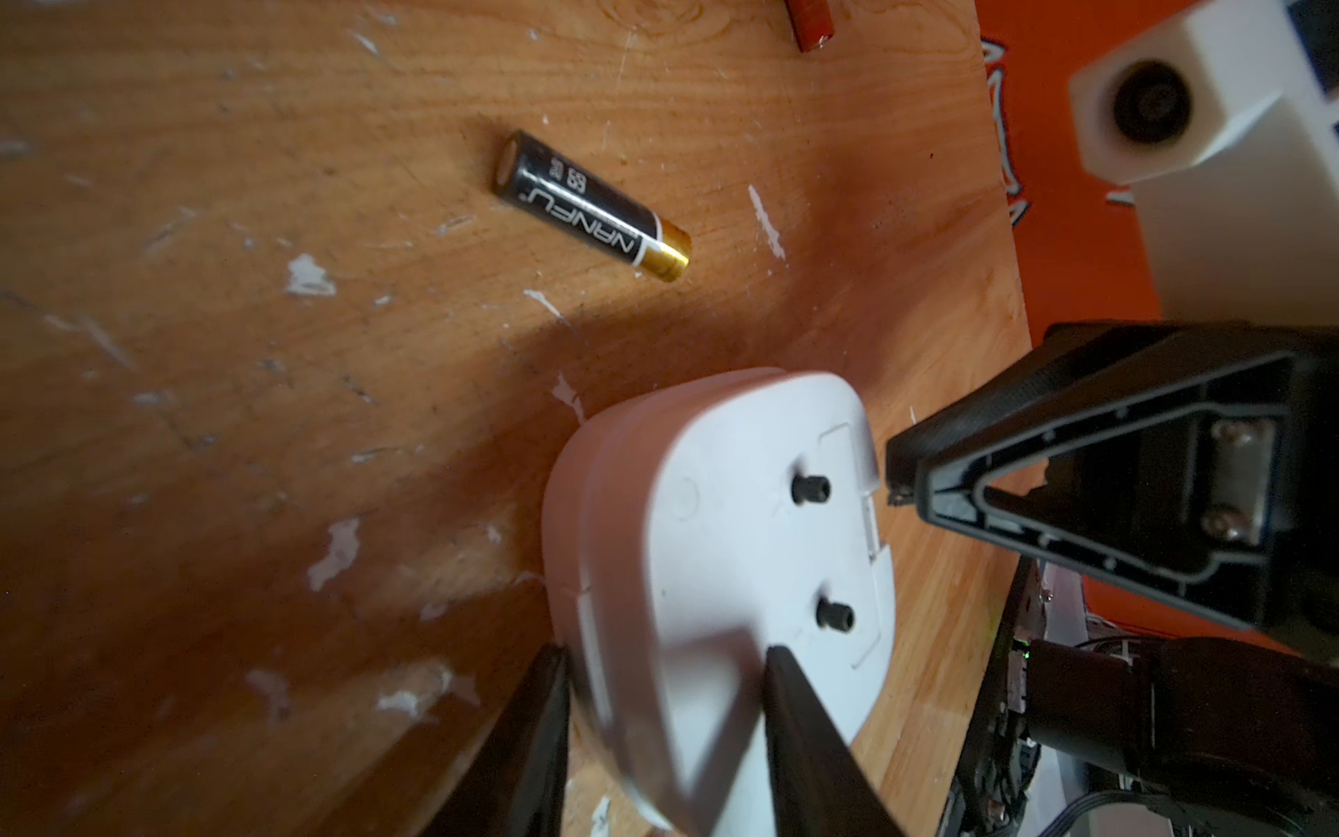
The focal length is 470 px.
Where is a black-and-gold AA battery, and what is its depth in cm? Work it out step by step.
Position in the image: (551, 187)
Edge pixels: (501, 157), (683, 270)
Size in the image = √((683 - 501)² + (270 - 157)²) = 214 px
Physical size ≈ 4.9 cm
Depth = focal length × physical size / size in the image = 470 × 4.9 / 214 = 10.8 cm
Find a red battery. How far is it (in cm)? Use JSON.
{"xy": [811, 39], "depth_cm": 19.0}
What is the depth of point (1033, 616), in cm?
36.6
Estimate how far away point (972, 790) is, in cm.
26.5
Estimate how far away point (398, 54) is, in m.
0.09
